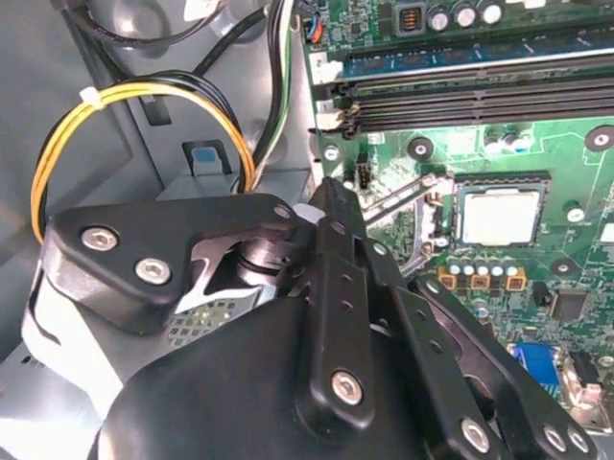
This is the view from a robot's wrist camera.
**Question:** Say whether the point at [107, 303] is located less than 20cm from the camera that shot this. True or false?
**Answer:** True

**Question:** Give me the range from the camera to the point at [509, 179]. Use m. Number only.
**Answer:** 0.178

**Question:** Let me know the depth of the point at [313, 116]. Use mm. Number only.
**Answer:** 192

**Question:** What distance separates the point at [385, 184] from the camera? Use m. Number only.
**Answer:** 0.197

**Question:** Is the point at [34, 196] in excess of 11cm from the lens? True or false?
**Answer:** True

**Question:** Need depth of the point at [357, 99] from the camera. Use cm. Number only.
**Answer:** 16.9

